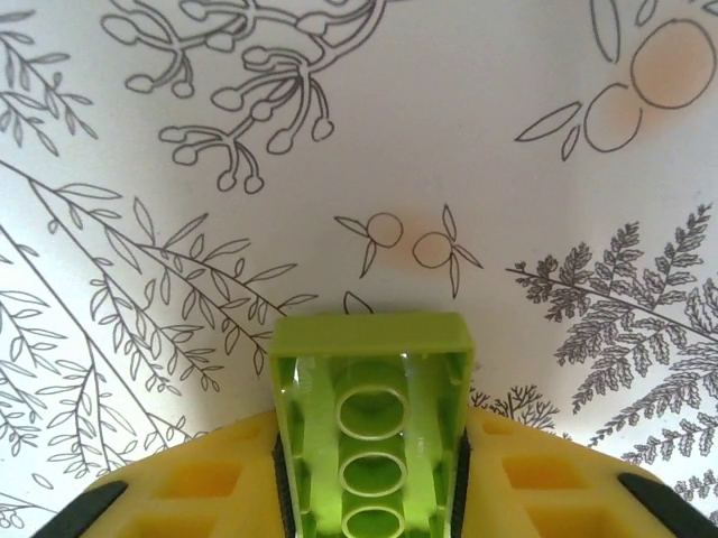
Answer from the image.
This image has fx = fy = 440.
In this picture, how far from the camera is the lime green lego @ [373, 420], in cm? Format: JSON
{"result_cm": 7.8}

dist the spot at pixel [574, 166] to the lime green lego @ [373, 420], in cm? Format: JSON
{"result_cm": 5.4}

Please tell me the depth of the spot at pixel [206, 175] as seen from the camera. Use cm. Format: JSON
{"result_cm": 6.7}

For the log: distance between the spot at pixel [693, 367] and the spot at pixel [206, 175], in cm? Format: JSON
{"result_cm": 10.1}

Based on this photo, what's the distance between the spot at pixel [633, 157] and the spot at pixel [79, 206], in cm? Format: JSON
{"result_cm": 8.8}

